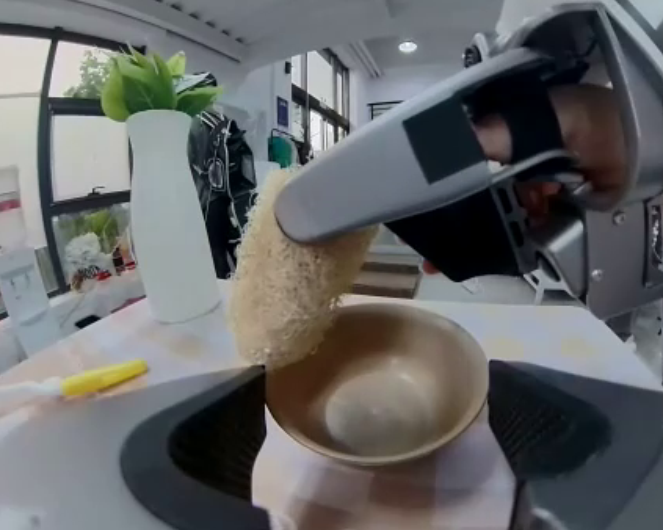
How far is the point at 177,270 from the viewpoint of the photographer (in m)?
0.265

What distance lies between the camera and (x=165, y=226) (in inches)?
9.68

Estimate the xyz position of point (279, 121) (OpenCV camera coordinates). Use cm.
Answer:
(-91.6, -230.6, 350.8)

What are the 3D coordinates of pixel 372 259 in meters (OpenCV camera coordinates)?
(0.451, -0.060, 2.604)

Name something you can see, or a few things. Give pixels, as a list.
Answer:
- tan bowl (380, 399)
- loofah (293, 289)

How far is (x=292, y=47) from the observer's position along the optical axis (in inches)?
89.69

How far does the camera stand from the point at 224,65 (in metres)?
2.362

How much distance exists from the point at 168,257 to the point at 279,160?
10.932ft

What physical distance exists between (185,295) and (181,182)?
0.436 ft

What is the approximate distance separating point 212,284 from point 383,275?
218.4cm

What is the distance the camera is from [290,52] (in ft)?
7.624

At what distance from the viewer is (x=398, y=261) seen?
250.6 cm

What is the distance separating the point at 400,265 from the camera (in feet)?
7.860

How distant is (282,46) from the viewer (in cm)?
229.7

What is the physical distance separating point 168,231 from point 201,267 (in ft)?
0.207
